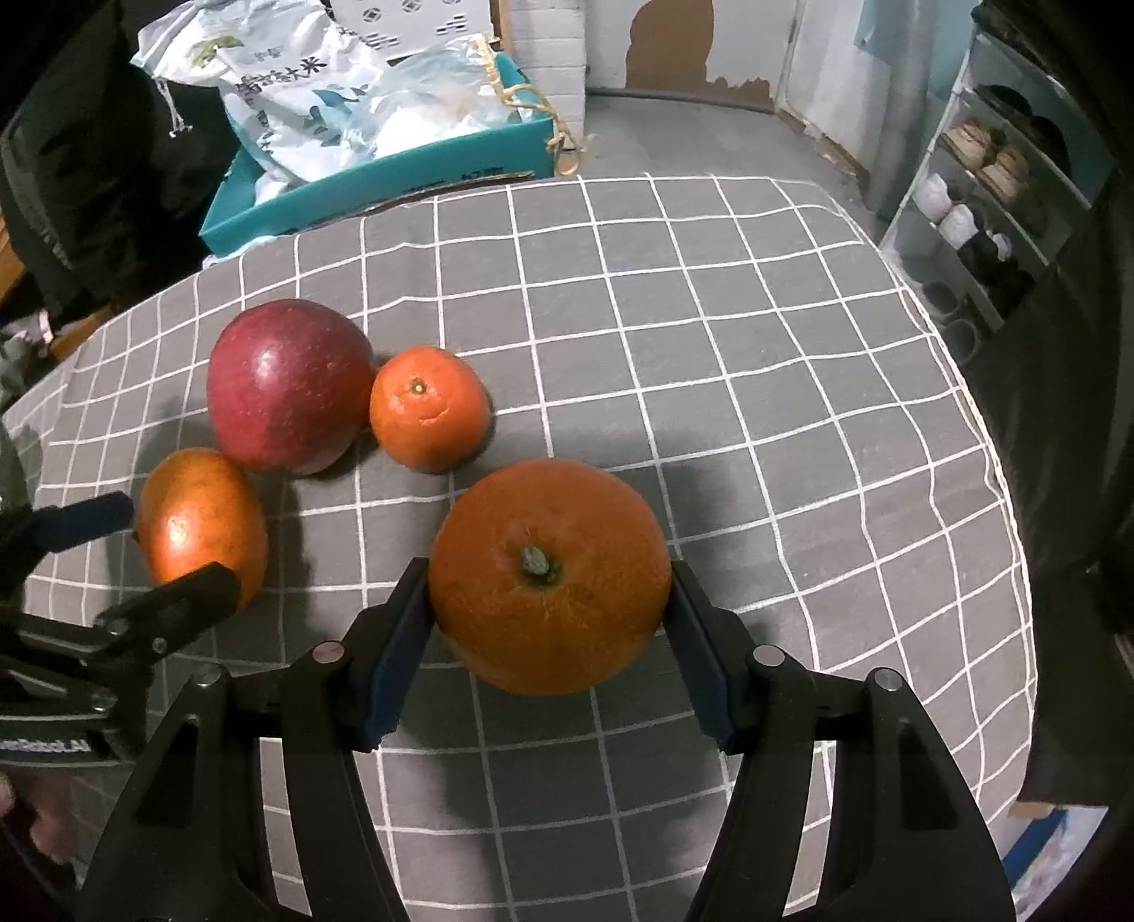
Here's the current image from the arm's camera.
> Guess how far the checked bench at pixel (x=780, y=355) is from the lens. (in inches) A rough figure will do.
About 7 in.
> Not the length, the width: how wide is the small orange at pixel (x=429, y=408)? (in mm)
My estimate is 43 mm.
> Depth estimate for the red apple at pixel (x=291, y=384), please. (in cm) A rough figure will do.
Around 12 cm.
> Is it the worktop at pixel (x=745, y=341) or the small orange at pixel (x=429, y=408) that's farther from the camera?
The worktop, by depth.
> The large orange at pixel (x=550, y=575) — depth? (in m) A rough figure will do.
Roughly 0.09 m.
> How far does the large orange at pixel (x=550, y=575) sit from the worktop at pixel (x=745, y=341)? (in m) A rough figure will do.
Just about 0.15 m.
